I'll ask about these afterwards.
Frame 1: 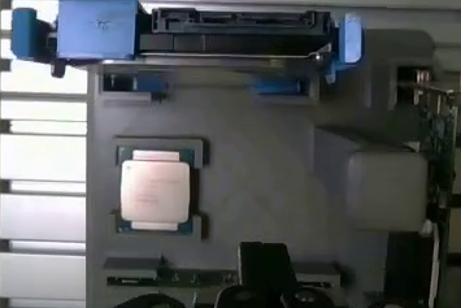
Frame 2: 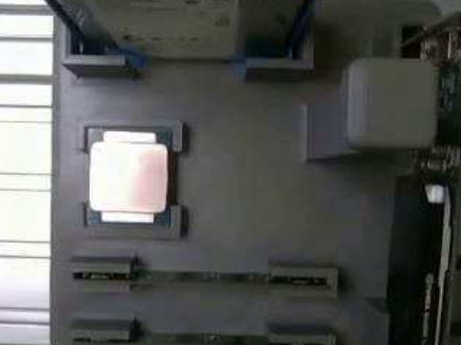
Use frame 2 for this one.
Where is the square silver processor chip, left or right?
left
